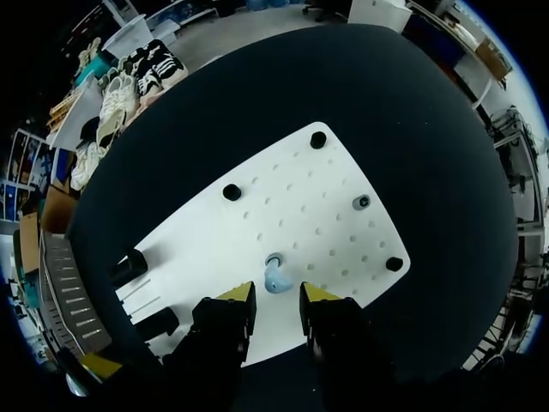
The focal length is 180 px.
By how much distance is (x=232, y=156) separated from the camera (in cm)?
15.3

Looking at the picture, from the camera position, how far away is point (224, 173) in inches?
5.97

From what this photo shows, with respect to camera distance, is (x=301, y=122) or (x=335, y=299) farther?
(x=301, y=122)

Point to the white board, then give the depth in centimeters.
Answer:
[331,192], 13.7 centimeters

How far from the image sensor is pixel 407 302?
132 millimetres

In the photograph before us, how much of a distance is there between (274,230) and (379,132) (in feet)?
0.465

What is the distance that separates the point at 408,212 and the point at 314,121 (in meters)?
0.125

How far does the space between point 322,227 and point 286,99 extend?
13.1cm

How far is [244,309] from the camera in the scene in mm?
81

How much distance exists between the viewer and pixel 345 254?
13.2 centimetres

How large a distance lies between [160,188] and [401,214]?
23.6cm

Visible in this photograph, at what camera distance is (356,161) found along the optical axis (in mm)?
146

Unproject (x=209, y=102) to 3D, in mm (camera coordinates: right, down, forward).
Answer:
(-75, -124, 161)

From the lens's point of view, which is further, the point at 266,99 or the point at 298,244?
the point at 266,99

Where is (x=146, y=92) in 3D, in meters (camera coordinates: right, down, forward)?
(-0.468, -0.437, 0.397)

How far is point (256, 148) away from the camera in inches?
5.99

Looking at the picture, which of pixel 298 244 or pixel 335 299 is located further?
pixel 298 244

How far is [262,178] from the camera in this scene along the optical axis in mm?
141
